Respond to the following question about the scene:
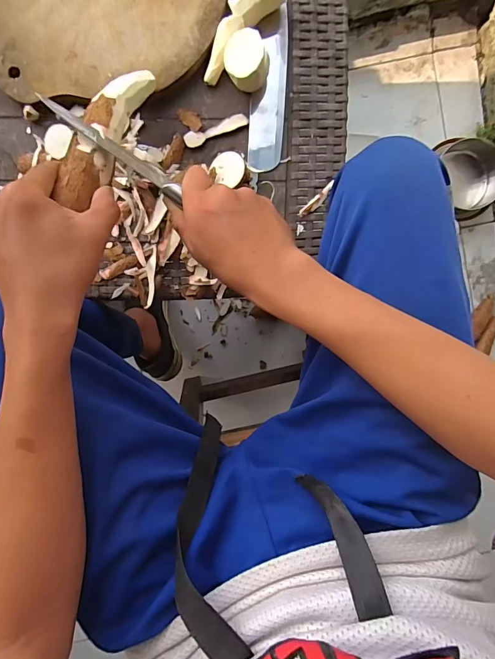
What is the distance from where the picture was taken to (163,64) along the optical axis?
37.3cm

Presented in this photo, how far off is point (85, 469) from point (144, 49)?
0.406m

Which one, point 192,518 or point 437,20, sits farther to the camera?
point 437,20

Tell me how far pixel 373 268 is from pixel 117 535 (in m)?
0.306

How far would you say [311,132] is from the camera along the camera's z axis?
406 millimetres

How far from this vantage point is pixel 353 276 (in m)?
0.332

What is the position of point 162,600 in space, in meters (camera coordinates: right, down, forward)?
(-0.069, 0.218, 0.300)

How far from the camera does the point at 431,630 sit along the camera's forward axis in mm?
248

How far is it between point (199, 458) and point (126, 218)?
0.266 meters

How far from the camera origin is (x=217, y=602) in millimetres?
293

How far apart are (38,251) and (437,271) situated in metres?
0.298

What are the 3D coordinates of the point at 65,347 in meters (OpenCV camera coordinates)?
(-0.126, 0.012, 0.251)

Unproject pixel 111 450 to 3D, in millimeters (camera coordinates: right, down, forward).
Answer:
(-115, 101, 309)

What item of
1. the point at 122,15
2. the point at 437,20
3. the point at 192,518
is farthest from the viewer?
the point at 437,20

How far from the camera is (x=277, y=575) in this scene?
0.954 feet

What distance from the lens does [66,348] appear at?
0.825ft

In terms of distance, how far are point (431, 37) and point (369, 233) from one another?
0.803m

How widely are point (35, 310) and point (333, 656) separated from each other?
0.273 metres

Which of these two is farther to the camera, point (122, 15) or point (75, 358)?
point (122, 15)

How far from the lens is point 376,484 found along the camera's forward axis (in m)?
0.318

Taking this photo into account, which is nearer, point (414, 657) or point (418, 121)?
point (414, 657)

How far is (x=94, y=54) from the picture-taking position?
1.200 feet

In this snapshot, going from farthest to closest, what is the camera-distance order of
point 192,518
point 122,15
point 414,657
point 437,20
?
point 437,20 > point 122,15 > point 192,518 > point 414,657
